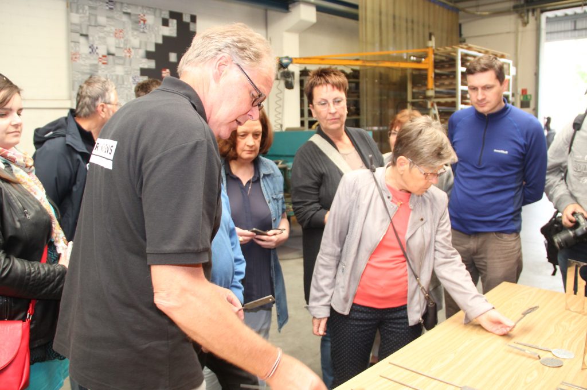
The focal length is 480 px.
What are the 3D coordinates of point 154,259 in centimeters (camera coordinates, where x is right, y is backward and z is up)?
(-26, -90, -12)

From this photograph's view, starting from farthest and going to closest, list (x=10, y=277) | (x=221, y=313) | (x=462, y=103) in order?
1. (x=462, y=103)
2. (x=10, y=277)
3. (x=221, y=313)

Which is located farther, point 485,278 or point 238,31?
point 485,278

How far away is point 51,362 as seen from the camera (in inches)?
66.9

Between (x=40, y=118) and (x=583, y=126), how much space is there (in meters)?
5.37

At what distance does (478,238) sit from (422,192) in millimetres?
866

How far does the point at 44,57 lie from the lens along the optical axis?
5.48 metres

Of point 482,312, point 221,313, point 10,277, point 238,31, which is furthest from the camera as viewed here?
point 482,312

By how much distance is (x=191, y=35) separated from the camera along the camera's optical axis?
6.76 m

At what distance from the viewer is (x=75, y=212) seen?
7.89ft

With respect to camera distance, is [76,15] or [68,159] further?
[76,15]

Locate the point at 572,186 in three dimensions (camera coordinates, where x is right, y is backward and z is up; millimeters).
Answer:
(1421, -2428, 44)

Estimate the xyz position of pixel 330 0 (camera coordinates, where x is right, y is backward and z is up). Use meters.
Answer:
(0.64, -8.27, 3.36)

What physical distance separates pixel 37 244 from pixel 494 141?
217 centimetres

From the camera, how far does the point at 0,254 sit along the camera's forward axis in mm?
1458

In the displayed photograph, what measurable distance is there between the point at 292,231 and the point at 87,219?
5.55 m

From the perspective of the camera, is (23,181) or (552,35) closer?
(23,181)

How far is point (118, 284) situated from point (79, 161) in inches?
64.1

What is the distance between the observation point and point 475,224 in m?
2.54

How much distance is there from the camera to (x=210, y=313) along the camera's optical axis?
94 cm

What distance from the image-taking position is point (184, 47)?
670 cm

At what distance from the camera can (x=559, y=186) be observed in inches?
99.0

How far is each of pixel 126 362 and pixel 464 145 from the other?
7.03 ft
